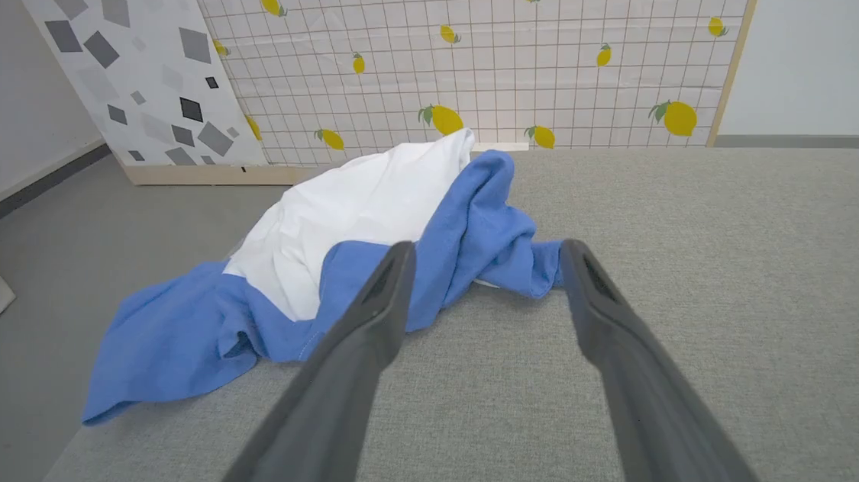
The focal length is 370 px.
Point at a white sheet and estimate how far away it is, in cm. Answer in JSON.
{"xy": [372, 200], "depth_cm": 35.2}
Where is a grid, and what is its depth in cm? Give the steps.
Location: (518, 78)
Opposite edges: (224, 65), (728, 65)
Apparent size = 728 - 224 = 504 px
Actual size ≈ 123.8 cm
Distance from the camera = focal length × actual size / apparent size = 370 × 123.8 / 504 = 90.9 cm
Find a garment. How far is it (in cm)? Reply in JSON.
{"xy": [195, 328], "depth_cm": 25.8}
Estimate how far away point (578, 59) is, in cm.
86.2
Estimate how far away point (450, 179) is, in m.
0.34
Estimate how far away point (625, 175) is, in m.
0.40
